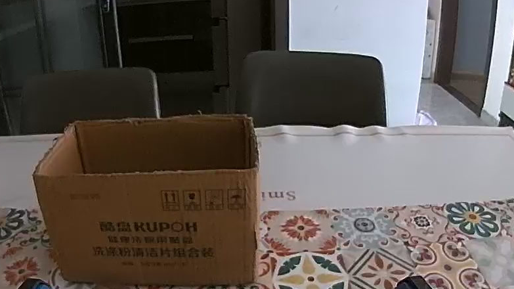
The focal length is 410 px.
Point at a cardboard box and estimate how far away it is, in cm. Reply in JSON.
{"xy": [141, 200], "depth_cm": 39.1}
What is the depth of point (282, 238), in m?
0.526
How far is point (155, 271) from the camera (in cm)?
43.8
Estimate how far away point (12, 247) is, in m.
0.517
